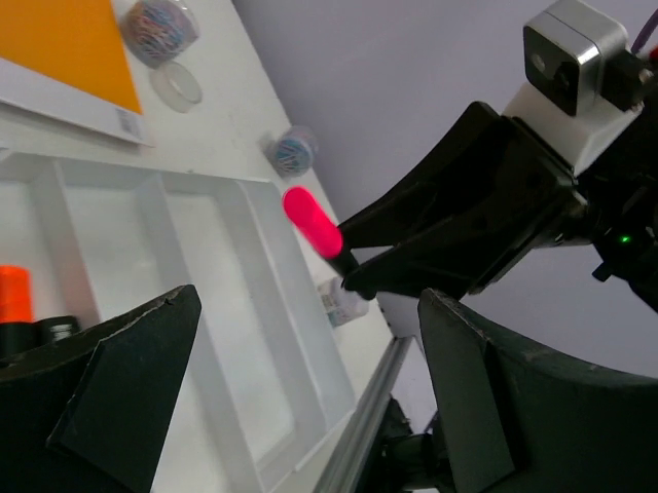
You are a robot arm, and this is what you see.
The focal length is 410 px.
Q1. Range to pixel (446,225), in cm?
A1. 21.6 cm

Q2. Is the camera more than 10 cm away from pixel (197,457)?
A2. Yep

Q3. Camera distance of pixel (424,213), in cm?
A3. 24.6 cm

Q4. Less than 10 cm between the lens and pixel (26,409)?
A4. Yep

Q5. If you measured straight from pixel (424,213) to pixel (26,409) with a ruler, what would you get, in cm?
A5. 21.8 cm

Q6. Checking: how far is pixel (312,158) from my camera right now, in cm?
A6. 55.7 cm

